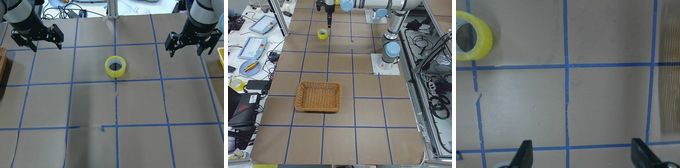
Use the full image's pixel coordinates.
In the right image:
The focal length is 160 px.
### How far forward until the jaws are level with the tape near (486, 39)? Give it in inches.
9.4 in

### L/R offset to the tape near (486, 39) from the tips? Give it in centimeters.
Left 20.5 cm

